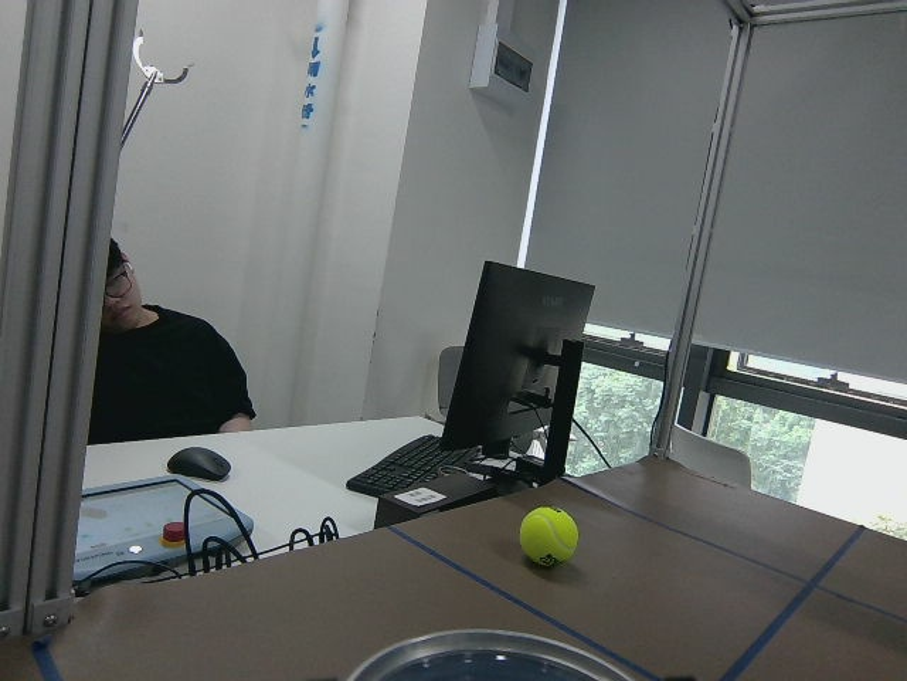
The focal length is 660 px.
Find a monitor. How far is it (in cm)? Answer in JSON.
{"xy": [515, 386], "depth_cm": 122.1}
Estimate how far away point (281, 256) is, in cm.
264.8
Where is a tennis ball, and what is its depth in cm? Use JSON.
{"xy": [549, 532], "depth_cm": 75.8}
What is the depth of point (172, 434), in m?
1.578
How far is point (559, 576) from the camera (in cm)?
75.5
